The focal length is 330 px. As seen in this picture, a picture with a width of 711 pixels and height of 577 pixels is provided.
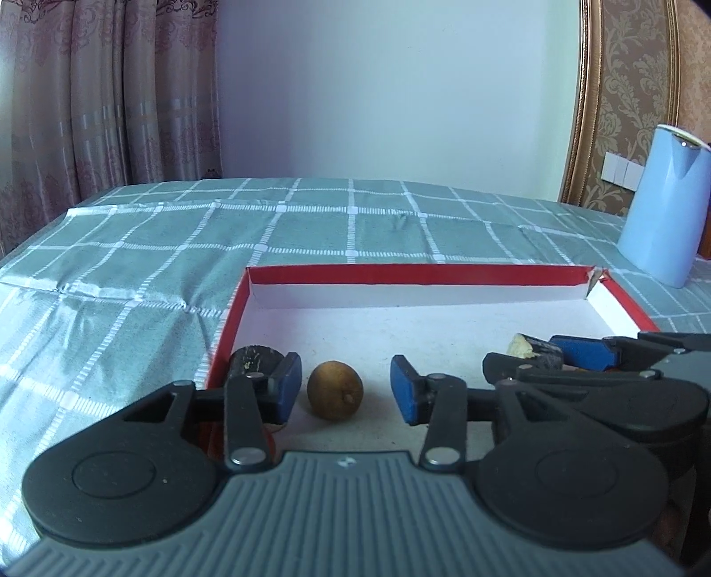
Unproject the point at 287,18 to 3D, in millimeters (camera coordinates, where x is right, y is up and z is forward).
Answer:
(-198, 890, 844)

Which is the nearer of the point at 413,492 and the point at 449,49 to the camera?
the point at 413,492

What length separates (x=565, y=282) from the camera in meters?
0.258

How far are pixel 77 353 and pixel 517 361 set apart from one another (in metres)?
0.287

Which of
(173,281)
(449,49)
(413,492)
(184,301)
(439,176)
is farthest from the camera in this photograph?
(439,176)

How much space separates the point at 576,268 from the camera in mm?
255

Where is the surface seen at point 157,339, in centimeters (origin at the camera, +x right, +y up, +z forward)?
(-13.2, -4.1, 20.4)

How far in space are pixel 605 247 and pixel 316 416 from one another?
19.60 inches

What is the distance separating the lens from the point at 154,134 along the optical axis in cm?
78.7

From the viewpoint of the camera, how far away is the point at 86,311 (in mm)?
218

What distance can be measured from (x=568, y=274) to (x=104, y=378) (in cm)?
37.8

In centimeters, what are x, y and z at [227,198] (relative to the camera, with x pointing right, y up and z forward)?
(-17.4, 12.2, 45.3)

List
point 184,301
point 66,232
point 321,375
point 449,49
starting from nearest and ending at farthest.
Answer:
point 321,375 → point 184,301 → point 66,232 → point 449,49

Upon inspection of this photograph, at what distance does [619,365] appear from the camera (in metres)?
0.133

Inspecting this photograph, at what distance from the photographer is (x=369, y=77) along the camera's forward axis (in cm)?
91.0

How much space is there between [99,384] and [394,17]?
3.709ft

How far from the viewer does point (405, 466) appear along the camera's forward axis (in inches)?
2.29

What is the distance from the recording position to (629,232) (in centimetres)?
38.1

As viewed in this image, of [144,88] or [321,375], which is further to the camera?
[144,88]

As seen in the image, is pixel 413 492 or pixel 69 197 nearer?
pixel 413 492

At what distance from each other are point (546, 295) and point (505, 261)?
82 mm

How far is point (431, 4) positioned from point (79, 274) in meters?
1.113

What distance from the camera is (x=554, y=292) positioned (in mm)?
259
